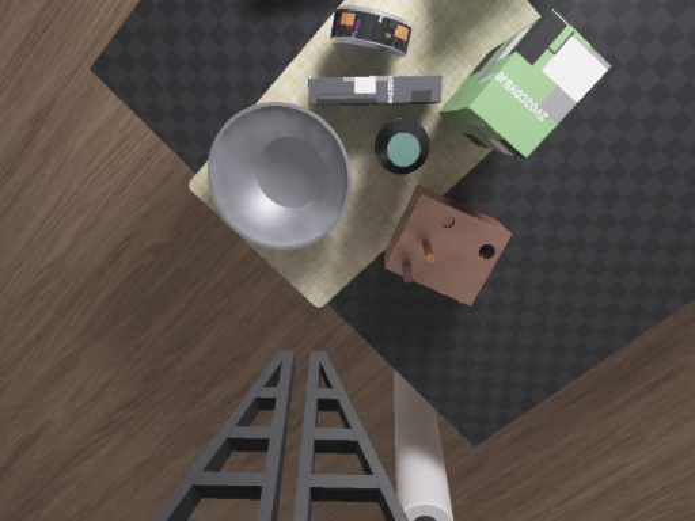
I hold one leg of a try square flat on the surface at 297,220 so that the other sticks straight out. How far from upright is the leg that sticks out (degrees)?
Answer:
53
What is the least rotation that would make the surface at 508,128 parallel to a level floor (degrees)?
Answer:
0
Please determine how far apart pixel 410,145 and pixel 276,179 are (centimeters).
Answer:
22.8
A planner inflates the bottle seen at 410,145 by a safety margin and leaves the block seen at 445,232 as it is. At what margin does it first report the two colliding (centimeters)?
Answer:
2.9
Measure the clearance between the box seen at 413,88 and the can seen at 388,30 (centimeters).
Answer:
1.9
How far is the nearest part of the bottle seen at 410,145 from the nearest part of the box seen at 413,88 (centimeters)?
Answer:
1.6
